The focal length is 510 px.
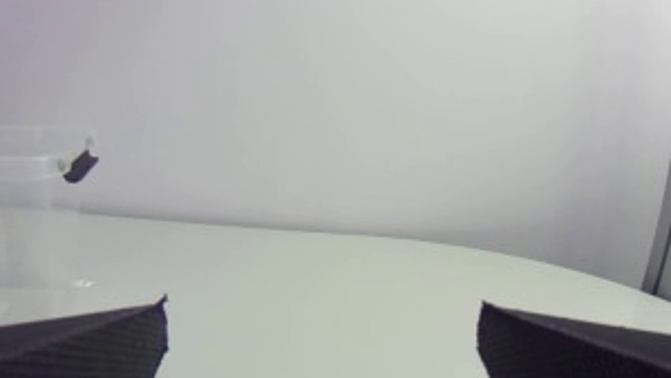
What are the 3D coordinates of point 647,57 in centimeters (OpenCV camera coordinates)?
(56.9, -23.9, 78.0)

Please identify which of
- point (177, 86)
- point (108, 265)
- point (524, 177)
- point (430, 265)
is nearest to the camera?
point (108, 265)

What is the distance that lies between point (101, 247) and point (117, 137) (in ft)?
0.682

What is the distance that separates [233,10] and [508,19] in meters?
0.434

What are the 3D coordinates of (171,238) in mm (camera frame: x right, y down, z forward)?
(-237, 71, 708)

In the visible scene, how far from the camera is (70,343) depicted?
6.5 centimetres

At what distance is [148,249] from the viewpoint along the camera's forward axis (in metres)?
0.654

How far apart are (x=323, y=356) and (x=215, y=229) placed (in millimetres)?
381

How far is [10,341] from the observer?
0.057 metres

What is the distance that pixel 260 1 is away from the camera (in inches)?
28.63

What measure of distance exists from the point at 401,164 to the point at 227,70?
30.9cm

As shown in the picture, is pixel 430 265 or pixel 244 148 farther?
pixel 244 148

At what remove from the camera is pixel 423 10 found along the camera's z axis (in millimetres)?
745

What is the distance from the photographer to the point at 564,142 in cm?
81.0

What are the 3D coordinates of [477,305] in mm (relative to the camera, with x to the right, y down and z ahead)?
(169, 138, 578)

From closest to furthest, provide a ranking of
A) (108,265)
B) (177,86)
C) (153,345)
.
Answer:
1. (153,345)
2. (108,265)
3. (177,86)

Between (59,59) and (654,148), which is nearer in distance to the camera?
(59,59)

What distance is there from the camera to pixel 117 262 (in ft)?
1.965

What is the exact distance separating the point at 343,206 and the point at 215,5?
0.375 m

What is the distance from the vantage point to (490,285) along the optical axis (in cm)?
64.2

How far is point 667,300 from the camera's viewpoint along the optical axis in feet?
2.021

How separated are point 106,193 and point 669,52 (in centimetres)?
103.9

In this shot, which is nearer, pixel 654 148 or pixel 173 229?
pixel 173 229
